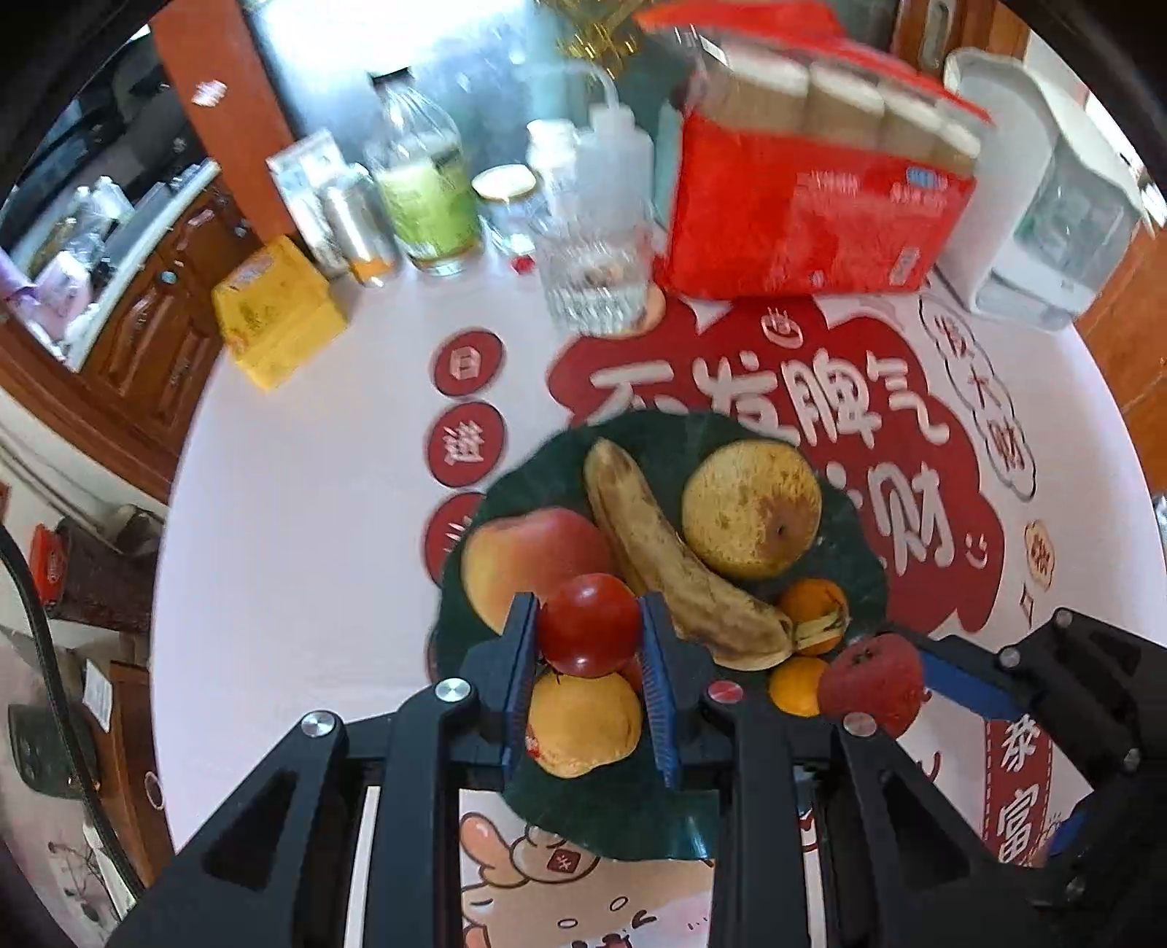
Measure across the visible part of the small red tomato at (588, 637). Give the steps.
Actual span ≈ 2.7 cm
Opposite edges: (588, 574), (588, 677)
Span in the image = 677 - 574 = 103 px
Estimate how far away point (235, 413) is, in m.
0.312
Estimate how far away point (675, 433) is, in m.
0.246
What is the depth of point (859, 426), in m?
0.268
